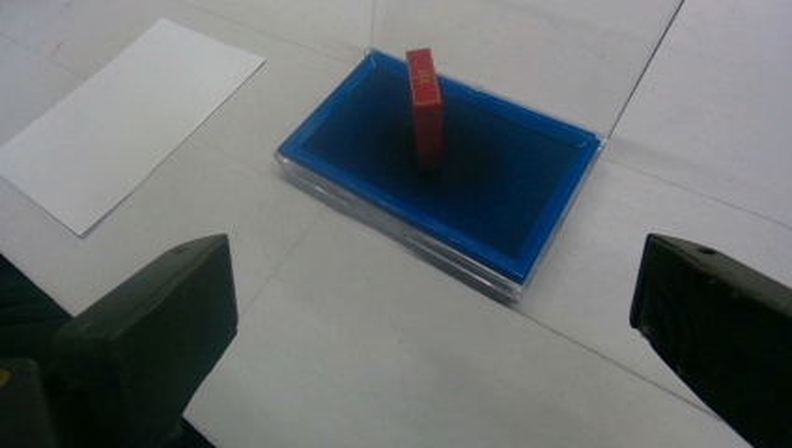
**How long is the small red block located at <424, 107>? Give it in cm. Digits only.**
5.1

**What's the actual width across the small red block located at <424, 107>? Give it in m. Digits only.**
0.011

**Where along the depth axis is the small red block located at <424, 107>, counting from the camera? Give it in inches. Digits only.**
6.0

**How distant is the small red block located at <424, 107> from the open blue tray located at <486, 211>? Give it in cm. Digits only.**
5.3

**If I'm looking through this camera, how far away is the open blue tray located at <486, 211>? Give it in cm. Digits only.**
17.5

